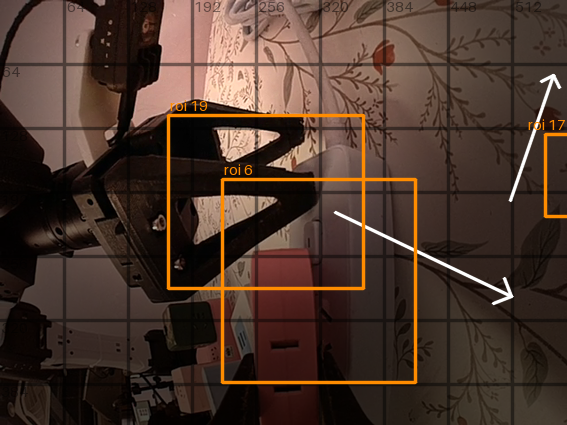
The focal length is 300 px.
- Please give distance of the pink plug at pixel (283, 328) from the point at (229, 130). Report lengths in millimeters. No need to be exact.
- 311 millimeters
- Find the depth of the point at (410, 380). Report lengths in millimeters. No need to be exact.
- 114 millimeters
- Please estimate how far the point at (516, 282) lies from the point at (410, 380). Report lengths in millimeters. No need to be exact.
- 70 millimeters
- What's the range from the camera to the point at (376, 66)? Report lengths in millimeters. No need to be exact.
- 126 millimeters
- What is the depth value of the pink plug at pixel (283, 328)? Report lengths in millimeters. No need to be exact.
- 75 millimeters
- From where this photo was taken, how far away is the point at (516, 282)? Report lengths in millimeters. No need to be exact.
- 74 millimeters
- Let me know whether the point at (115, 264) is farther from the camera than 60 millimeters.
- yes
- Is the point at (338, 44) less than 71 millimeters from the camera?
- no
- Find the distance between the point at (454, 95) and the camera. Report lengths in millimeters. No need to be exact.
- 91 millimeters
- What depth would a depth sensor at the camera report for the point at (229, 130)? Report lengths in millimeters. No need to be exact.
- 351 millimeters
